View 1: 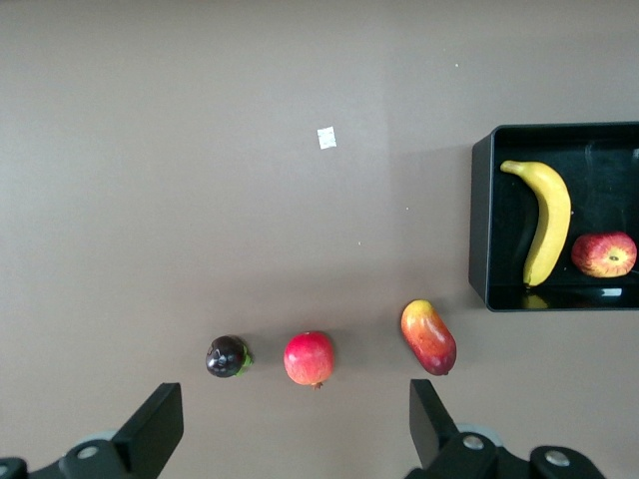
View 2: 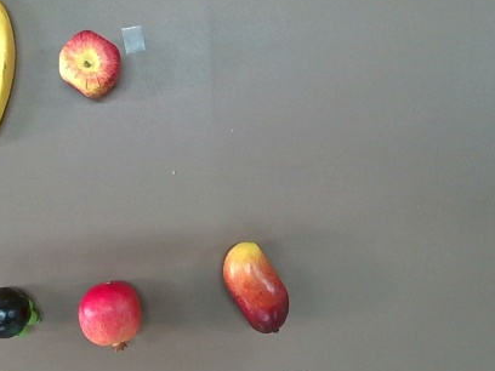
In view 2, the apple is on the left.
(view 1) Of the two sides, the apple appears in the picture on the right.
